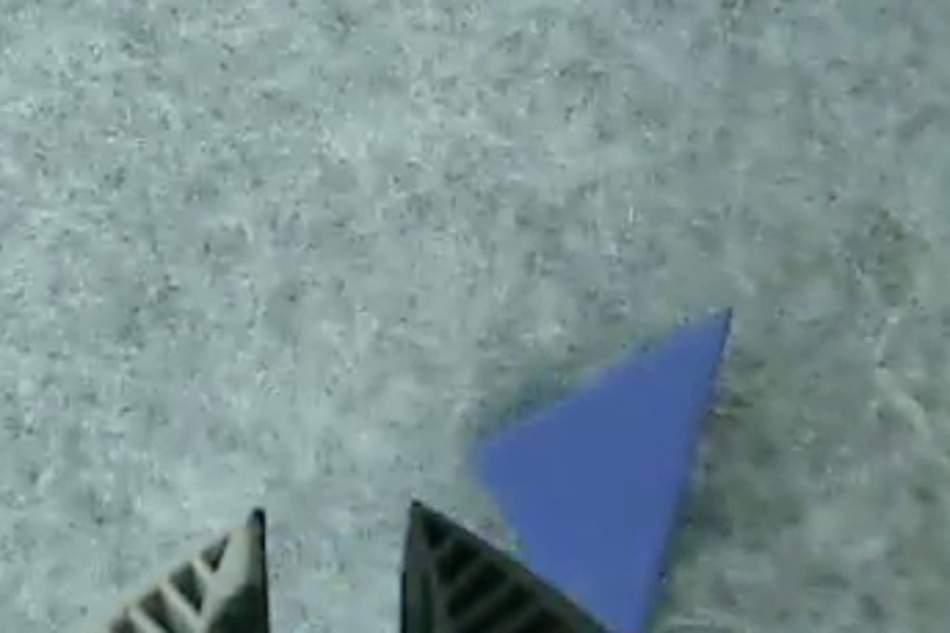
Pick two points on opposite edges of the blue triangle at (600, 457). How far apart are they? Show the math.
True span ≈ 3.0 cm
Edge pixels: (504, 430), (687, 482)
Span in pixels = √((687 - 504)² + (482 - 430)²) = 190 px
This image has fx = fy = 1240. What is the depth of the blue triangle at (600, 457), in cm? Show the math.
Depth = focal length × true span / span in pixels = 1240 × 3.0 / 190 = 19.6 cm
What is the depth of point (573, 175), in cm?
21.7
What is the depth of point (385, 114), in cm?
21.8
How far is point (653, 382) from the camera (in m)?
0.199
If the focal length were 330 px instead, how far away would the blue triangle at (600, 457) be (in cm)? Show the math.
Depth = focal length × true span / span in pixels = 330 × 3.0 / 190 = 5.2 cm
